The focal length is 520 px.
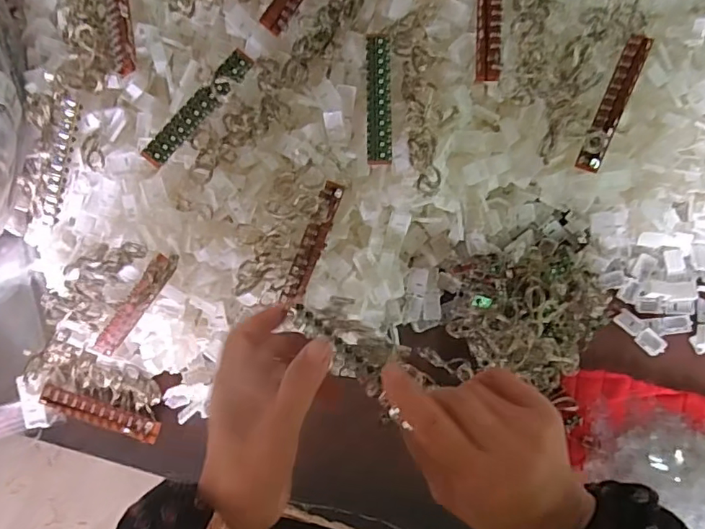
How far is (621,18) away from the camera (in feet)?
1.553

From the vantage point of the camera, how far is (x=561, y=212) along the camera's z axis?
581 millimetres

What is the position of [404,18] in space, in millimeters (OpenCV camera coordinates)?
(48, -228, 477)

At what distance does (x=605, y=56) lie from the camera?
475 millimetres

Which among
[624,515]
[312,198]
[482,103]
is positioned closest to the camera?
[624,515]

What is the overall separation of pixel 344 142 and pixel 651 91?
29.9 centimetres

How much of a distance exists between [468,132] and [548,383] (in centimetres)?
25.9

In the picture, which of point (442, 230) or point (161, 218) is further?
point (442, 230)

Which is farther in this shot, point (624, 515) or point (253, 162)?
point (253, 162)

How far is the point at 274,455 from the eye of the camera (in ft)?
0.941

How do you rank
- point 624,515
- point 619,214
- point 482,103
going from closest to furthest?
point 624,515 < point 482,103 < point 619,214

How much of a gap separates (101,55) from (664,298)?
0.620m

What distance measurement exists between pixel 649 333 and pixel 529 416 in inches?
13.66

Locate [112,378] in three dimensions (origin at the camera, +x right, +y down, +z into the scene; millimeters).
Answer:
(-240, 114, 518)

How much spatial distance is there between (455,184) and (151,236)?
29.7 centimetres

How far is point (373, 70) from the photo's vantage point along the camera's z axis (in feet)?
1.519

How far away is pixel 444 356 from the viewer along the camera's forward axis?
567 mm

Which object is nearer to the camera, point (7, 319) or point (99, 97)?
point (99, 97)

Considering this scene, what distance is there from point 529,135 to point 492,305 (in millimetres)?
168

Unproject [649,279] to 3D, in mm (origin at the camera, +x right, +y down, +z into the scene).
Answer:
(324, 16, 563)

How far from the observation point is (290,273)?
1.595ft

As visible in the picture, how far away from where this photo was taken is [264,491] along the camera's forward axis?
0.285 meters

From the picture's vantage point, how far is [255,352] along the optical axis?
1.157 ft
